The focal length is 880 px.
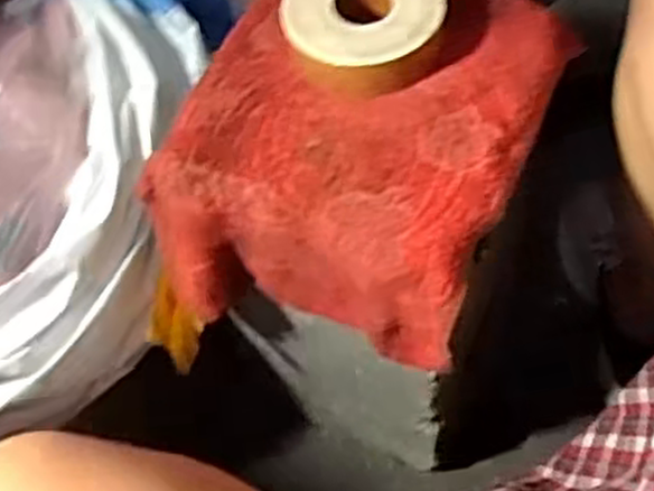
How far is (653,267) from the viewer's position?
71.5 centimetres

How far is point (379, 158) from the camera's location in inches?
20.05

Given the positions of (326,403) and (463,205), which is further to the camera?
(326,403)

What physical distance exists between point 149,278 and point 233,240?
92mm

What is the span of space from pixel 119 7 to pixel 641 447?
0.484m

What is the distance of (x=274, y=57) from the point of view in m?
0.562

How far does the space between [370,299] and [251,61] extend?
17.1cm

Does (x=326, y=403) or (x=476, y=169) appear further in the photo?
(x=326, y=403)

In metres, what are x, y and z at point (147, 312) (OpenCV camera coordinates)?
(-0.125, 0.045, 0.632)

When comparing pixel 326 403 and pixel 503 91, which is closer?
pixel 503 91

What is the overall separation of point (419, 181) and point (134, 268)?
22.4 centimetres

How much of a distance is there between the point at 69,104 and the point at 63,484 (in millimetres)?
360

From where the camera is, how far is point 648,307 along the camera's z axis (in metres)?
0.728

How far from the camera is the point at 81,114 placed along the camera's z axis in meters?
0.656

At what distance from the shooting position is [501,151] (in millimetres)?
505

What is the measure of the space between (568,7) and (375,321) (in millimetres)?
780

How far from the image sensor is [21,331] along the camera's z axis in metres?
0.598

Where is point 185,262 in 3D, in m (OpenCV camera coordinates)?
(-0.088, 0.009, 0.563)

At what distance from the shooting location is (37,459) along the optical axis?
0.378 meters

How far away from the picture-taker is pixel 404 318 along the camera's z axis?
1.719ft

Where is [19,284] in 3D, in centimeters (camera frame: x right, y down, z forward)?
(-19.3, 2.3, 57.1)
